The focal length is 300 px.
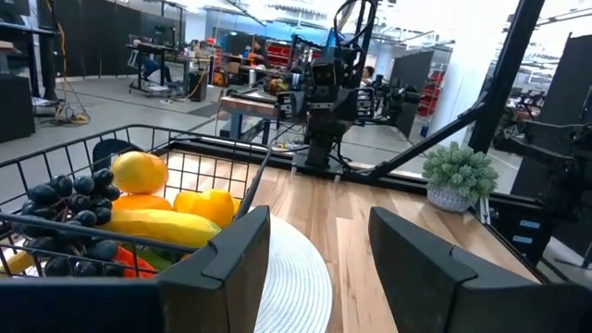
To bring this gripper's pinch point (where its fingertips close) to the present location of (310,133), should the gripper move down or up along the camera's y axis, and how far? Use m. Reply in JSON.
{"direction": "up", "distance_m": 0.107}

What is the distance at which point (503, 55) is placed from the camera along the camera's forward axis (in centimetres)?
61.5

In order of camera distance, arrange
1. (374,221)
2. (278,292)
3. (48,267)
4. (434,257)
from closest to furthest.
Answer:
(434,257), (374,221), (48,267), (278,292)

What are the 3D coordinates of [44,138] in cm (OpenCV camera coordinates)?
(-244.8, -29.8, 286.6)

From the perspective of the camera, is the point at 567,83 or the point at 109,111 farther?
the point at 109,111

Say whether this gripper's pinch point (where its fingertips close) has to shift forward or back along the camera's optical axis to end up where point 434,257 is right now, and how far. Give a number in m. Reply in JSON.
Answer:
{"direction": "back", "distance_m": 0.041}

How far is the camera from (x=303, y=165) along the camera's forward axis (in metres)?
0.747

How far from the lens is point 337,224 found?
20.80 inches

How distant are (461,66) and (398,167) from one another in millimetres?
4377

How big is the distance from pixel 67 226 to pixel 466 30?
513.8cm

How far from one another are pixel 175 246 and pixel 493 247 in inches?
22.02

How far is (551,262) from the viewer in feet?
7.830

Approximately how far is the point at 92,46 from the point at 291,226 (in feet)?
17.603

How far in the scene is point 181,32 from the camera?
4.793 meters

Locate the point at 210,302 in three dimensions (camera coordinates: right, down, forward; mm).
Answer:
(-15, 23, 51)

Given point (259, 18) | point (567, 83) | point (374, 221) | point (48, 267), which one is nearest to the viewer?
point (374, 221)

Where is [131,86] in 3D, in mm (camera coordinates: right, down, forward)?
(-2757, -1371, 4936)

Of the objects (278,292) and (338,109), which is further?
(338,109)

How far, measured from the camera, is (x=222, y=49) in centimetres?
480.7

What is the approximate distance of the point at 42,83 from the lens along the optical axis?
3619mm

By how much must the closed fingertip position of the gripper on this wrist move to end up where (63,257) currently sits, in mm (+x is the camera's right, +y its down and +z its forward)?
(-181, 46, 106)

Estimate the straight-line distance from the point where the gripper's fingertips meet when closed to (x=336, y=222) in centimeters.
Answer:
43.6

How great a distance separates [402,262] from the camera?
0.081 meters

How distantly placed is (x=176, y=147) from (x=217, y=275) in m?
0.769

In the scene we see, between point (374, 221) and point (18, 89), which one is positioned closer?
point (374, 221)

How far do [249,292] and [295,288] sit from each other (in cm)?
30.3

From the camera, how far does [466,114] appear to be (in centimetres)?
65.8
